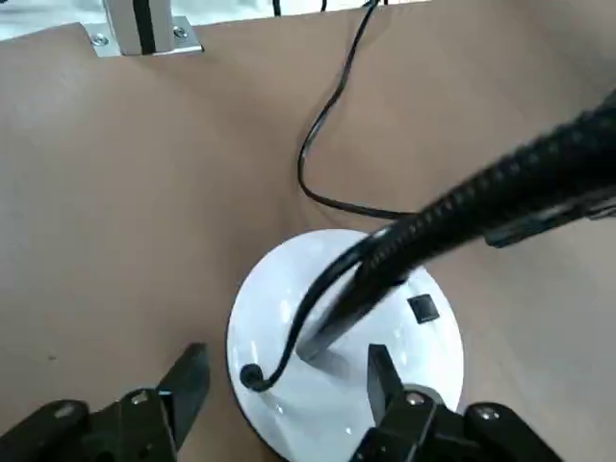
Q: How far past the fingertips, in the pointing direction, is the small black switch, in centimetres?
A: 7.5
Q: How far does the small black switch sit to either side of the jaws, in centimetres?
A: 7.6 to the right
